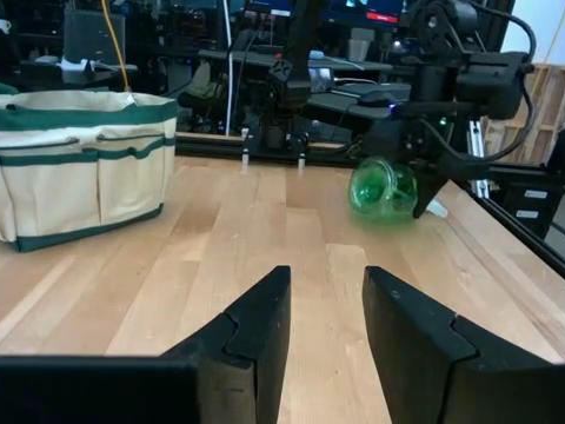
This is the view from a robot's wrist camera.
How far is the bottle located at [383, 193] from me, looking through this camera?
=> about 53.1cm
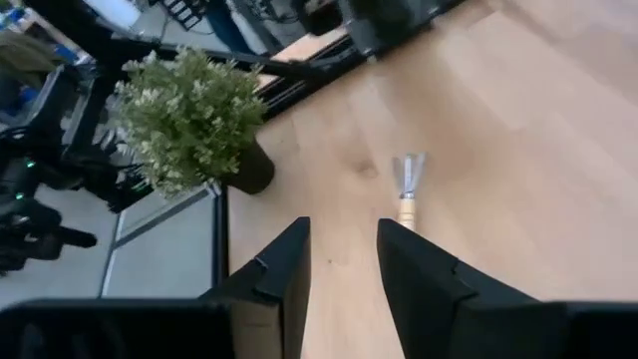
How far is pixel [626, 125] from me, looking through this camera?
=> about 28.7cm
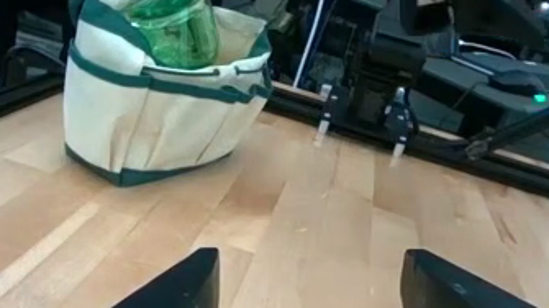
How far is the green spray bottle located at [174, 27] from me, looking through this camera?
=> about 46.5cm
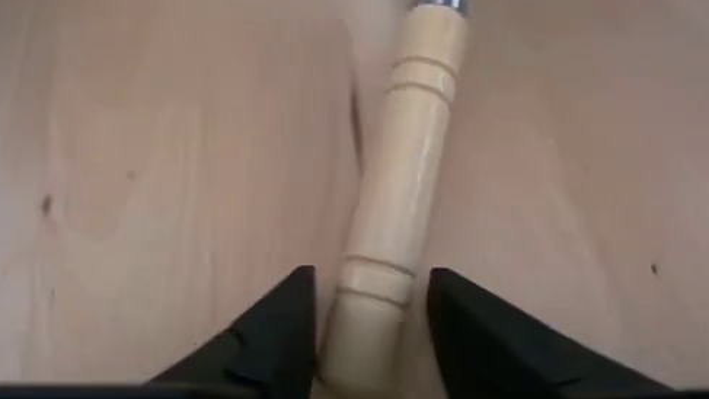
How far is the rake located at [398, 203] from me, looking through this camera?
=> about 10.2cm
